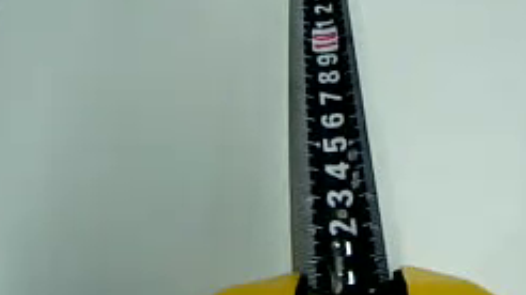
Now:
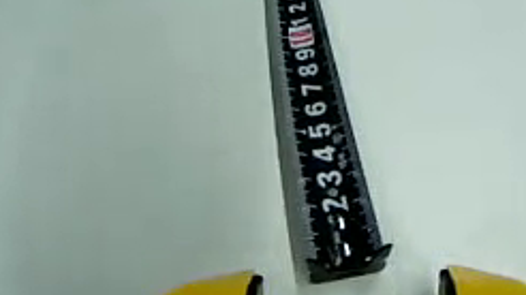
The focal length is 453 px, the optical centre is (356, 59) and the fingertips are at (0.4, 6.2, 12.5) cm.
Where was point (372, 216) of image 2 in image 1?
[381, 244]
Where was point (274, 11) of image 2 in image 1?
[299, 11]
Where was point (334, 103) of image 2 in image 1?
[353, 116]
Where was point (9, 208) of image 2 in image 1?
[20, 202]
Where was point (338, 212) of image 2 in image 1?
[346, 236]
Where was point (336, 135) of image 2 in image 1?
[352, 151]
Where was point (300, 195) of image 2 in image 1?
[306, 215]
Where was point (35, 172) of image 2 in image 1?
[47, 166]
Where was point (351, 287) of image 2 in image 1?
out of view
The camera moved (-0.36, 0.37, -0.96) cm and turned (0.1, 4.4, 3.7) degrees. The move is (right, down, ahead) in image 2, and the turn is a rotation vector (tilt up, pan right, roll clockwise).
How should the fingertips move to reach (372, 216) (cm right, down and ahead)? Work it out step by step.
Same point in image 1: (381, 244)
Lens distortion: noticeable, but triangulation still works here
Corrected for the turn = (381, 244) rotated by (-0.1, -4.4, -3.7) degrees = (358, 244)
Parallax in y = 244 - 216 = 28 px
Pixels from centre = 244 - 59 = 185 px
Depth = (focal length · move down - pixels from centre · move ahead) / parallax = (453 · 0.37 - 185 · (-0.96)) / 28 = (167.61 - (-177.6)) / 28 = 345.21 / 28 = 12.3 cm
Right of the camera ≈ 0.5 cm
Down from the camera ≈ 4.5 cm
From the fingertips = (right, down, depth) - fingertips = (0.5, 4.5, 12.3) - (0.4, 6.2, 12.5) = (0.1, -1.7, -0.2) cm
If I closed now, would that point be between the fingertips? maybe
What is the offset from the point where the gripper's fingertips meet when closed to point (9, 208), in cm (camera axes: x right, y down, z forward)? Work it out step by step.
Same point in image 1: (20, 202)
Lens distortion: too large to triangulate
Depth by eye ≈ 13.6 cm
Right of the camera ≈ -14.0 cm
Down from the camera ≈ 6.0 cm
From the fingertips = (right, down, depth) - fingertips = (-14.0, 6.0, 13.6) - (0.4, 6.2, 12.5) = (-14.4, -0.2, 1.1) cm
If I closed now, would that point be between the fingertips? no
